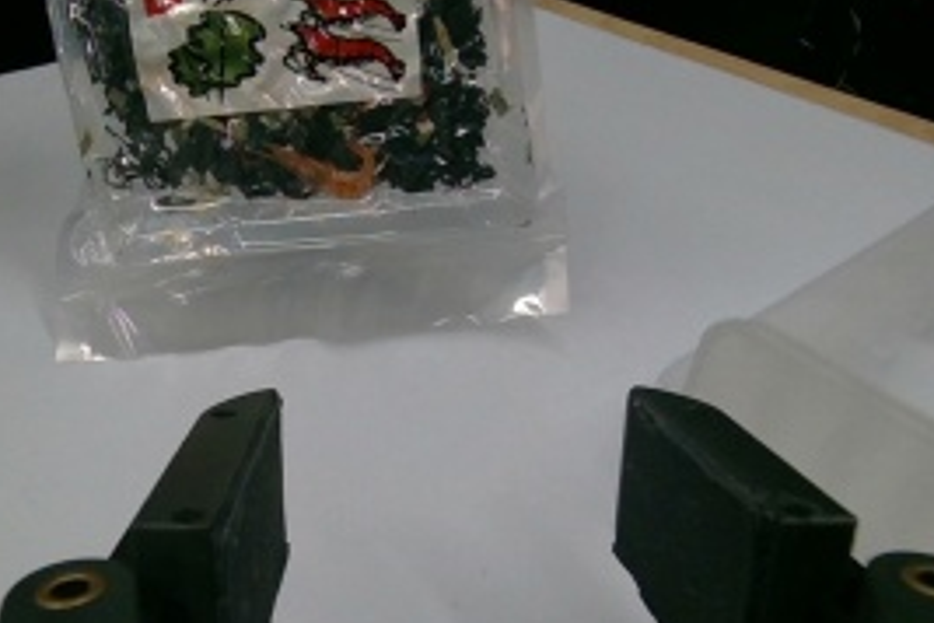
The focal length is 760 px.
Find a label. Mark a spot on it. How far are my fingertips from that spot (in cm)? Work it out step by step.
Where the fingertips would meet: at (447, 436), depth ≈ 11.2 cm
Label: at (250, 40), depth ≈ 27.0 cm
Ahead = object depth - fingertip depth = 27.0 - 11.2 = 15.8 cm
Right of the fingertips ≈ -5.8 cm
Down from the fingertips ≈ -13.2 cm
Distance = √(ahead² + right² + down²) = √(15.8² + (-5.8)² + (-13.2)²) = 21.4 cm
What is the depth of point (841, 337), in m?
0.24
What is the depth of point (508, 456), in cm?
24.4
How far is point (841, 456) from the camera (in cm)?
13.8
